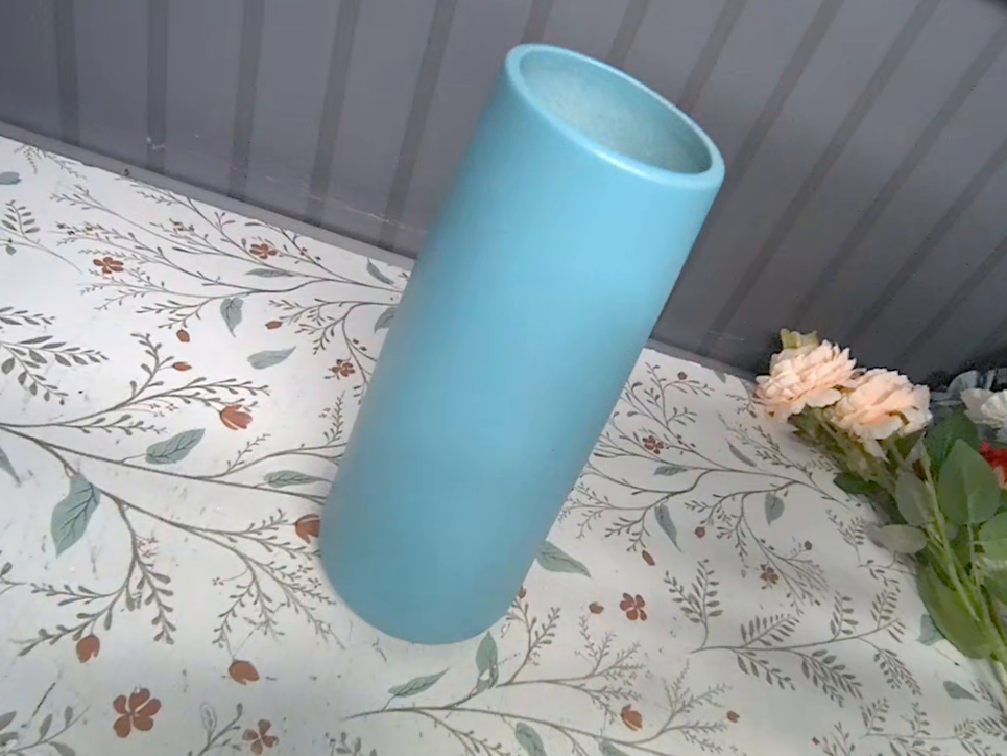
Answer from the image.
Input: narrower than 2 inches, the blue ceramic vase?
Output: Nope
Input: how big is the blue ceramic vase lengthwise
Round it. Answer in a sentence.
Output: In the real world, the longest dimension of the blue ceramic vase is about 9 inches.
